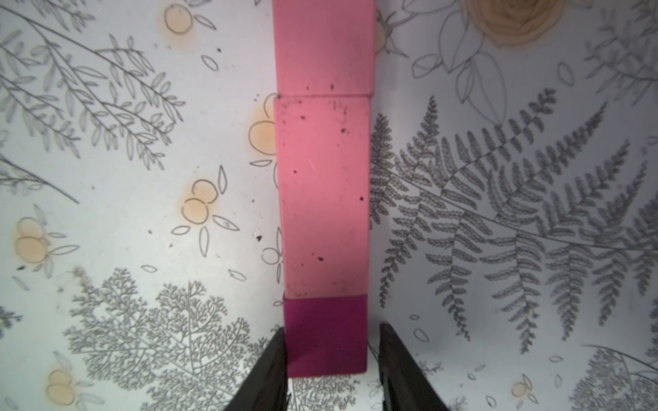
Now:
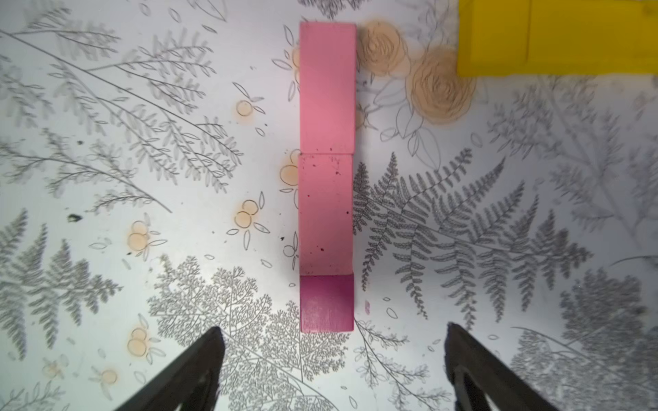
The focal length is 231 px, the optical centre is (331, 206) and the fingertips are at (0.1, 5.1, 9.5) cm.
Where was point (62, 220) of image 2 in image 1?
out of view
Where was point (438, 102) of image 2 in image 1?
[510, 7]
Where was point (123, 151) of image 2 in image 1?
out of view
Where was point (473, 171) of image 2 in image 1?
[555, 126]
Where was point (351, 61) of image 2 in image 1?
out of view
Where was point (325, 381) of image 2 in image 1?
out of view
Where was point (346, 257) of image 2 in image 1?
[358, 269]
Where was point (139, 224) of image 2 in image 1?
[29, 222]
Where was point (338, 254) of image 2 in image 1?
[345, 266]
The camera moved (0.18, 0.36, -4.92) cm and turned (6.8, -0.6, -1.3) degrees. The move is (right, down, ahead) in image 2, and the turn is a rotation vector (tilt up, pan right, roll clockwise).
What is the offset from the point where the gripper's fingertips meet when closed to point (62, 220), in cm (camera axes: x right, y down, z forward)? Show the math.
Same point in image 1: out of view, so can't triangulate
Depth by eye ≈ 13.1 cm
Right of the camera ≈ -15.4 cm
Down from the camera ≈ 0.7 cm
Offset = (right, down, depth) - fingertips = (-15.4, 0.7, 13.1) - (0.1, 5.1, 9.5) = (-15.5, -4.4, 3.6) cm
Is that point where the fingertips would close? no
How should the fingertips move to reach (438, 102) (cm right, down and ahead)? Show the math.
Same point in image 1: (510, 7)
Lens distortion: small
With the camera's turn undone = (510, 7) rotated by (-6.8, 0.6, 1.3) degrees = (502, 53)
Disparity in x = 502 - 438 = 64 px
Pixels from centre = 502 - 331 = 171 px
Depth = (focal length · move right - pixels from centre · move ahead) / disparity = (231 · 0.18 - 171 · (-4.92)) / 64 = (41.58 - (-841.32)) / 64 = 882.9 / 64 = 13.8 cm
Right of the camera ≈ 6.3 cm
Down from the camera ≈ -5.8 cm
Offset = (right, down, depth) - fingertips = (6.3, -5.8, 13.8) - (0.1, 5.1, 9.5) = (6.2, -10.9, 4.3) cm
Is that point where the fingertips would close? no
